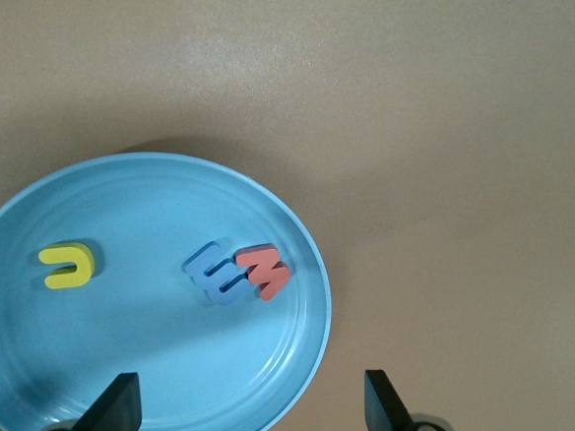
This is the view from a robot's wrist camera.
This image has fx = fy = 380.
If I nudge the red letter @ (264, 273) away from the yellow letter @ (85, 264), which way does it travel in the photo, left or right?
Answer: right
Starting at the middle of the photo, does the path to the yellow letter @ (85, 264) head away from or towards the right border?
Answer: away from
